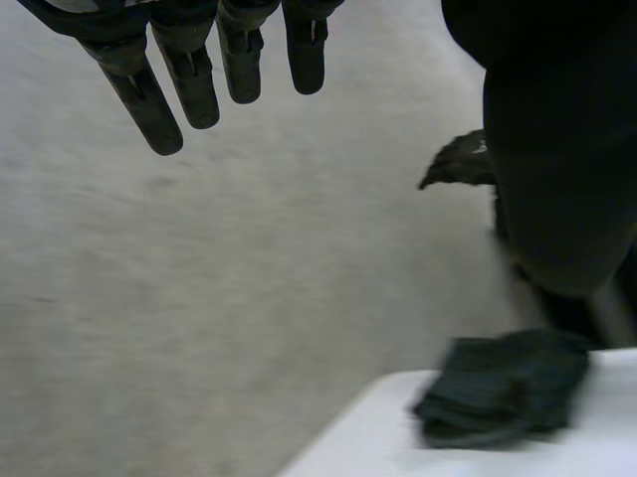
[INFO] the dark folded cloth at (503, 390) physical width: 228 millimeters
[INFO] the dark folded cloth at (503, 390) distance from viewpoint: 523 millimeters
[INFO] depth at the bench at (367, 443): 666 millimeters
